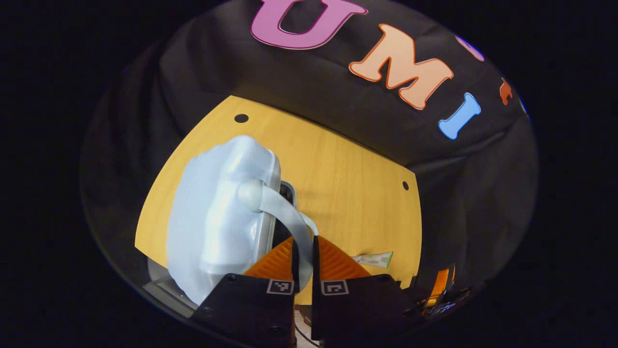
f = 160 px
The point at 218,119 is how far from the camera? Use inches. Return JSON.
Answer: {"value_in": 17.9}
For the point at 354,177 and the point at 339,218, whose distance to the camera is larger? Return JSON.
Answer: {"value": "point at 354,177"}
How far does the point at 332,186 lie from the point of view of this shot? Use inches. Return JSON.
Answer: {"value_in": 19.6}
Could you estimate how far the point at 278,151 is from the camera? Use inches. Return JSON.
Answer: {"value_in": 19.1}
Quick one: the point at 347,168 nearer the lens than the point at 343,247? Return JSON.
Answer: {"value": false}
